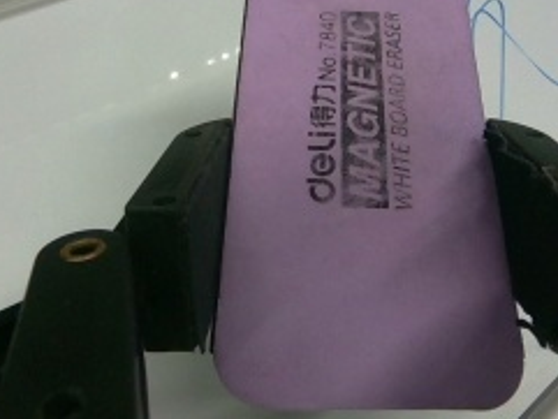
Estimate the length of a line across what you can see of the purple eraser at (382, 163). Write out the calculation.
Actual size ~ 4.8 cm
Edge pixels: (232, 163), (487, 163)
Size in pixels = 487 - 232 = 255 px
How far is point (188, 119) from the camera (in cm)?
19.3
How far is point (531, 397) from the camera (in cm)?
14.6
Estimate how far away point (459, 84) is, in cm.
10.2
